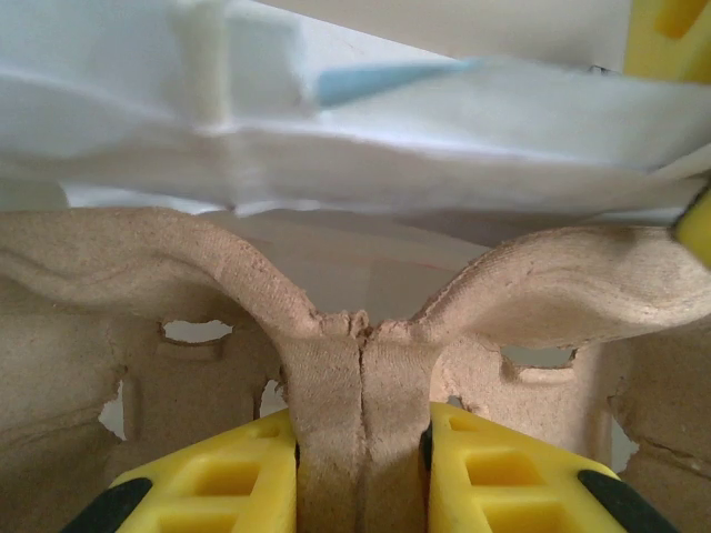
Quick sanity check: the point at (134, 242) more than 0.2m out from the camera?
no
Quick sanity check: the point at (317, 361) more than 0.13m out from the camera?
no
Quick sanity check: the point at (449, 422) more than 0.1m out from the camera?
no
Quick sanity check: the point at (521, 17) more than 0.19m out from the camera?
yes
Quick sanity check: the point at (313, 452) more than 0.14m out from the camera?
no
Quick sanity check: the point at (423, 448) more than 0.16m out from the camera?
no
